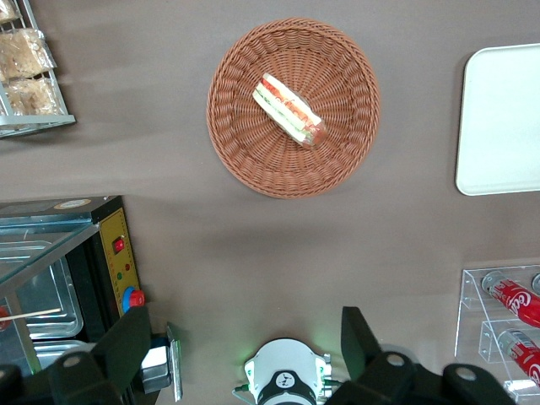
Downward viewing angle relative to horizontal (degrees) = 74
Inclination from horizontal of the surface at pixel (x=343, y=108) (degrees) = 6
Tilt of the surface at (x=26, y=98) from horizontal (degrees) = 18
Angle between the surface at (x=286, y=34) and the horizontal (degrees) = 62
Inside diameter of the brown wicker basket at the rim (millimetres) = 274
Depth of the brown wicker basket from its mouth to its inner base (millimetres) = 47
